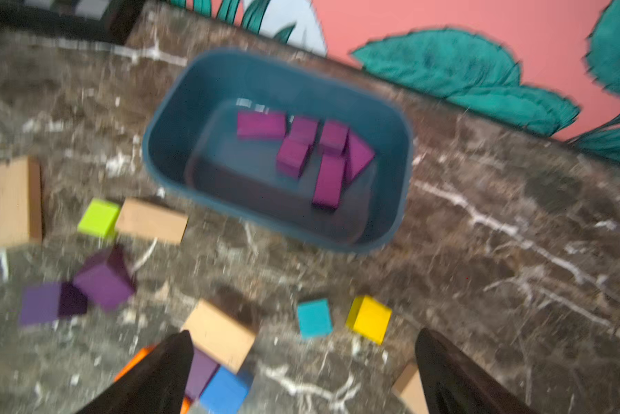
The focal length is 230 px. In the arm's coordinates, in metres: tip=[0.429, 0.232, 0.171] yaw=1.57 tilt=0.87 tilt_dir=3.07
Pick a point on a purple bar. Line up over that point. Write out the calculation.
Purple bar: pixel (331, 170)
Spot straight below the gripper: (288, 329)
Gap right in the image ≈ 0.044 m
Gap up in the image ≈ 0.157 m
Image right, in the arm's axes = (cos(yaw), sin(yaw)) = (cos(1.57), sin(1.57)) = (0.001, 1.000)
Image up, in the arm's axes = (-sin(yaw), cos(yaw)) = (-1.000, 0.001)
Move = gap right × image right + gap up × image up = 0.044 × (0.001, 1.000) + 0.157 × (-1.000, 0.001) = (-0.157, 0.044) m
Target = tip + move = (0.429, 0.232) + (-0.157, 0.044) = (0.272, 0.276) m
Distance to move = √((-0.157)² + 0.044²) = 0.163 m
Lined up before the move (within 0.02 m)? 0.163 ≥ 0.02, so no
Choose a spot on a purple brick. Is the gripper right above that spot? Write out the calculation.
Purple brick: pixel (51, 301)
Spot straight below the gripper: (288, 329)
Gap right in the image ≈ -0.205 m
Gap up in the image ≈ 0.020 m
Image right, in the arm's axes = (cos(yaw), sin(yaw)) = (cos(1.57), sin(1.57)) = (0.001, 1.000)
Image up, in the arm's axes = (-sin(yaw), cos(yaw)) = (-1.000, 0.001)
Move = gap right × image right + gap up × image up = -0.205 × (0.001, 1.000) + 0.020 × (-1.000, 0.001) = (-0.020, -0.205) m
Target = tip + move = (0.429, 0.232) + (-0.020, -0.205) = (0.409, 0.027) m
Distance to move = √((-0.020)² + (-0.205)²) = 0.206 m
Lined up (within 0.02 m)? 0.206 ≥ 0.02, so no
